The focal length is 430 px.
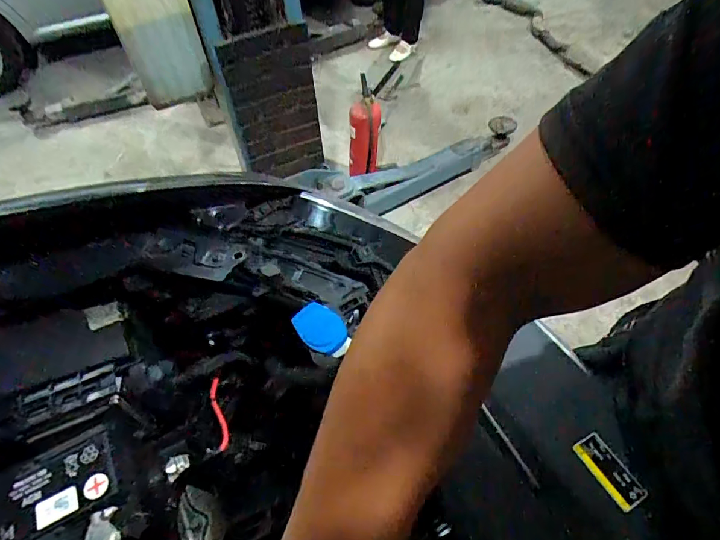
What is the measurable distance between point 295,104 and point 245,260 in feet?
3.08

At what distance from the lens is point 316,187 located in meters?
1.55

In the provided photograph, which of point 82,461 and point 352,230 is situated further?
point 352,230

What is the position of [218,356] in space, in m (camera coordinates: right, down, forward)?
(-0.229, 0.140, 0.705)

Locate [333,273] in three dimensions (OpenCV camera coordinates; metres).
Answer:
(-0.040, 0.006, 0.666)

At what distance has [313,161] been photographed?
1.70 metres

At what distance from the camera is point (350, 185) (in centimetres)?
167.0

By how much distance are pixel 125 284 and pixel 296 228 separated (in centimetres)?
26.4

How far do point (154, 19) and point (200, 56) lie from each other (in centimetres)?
13.1

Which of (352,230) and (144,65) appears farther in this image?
(144,65)

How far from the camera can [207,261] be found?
0.65 meters

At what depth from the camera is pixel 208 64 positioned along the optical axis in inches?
47.28

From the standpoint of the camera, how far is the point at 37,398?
545 mm

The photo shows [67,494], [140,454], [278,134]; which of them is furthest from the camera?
[278,134]

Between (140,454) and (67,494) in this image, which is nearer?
(67,494)

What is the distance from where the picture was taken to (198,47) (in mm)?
1131

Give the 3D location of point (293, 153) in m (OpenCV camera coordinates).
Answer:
(-0.252, -0.442, 1.658)

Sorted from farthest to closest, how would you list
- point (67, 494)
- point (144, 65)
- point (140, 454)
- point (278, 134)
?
1. point (278, 134)
2. point (144, 65)
3. point (140, 454)
4. point (67, 494)

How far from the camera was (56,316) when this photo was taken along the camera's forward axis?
619 millimetres

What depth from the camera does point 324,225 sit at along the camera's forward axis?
70.2 cm

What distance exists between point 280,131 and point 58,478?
4.233 feet

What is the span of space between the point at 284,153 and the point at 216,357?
114.3 cm

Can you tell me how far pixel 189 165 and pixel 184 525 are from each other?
7.916ft
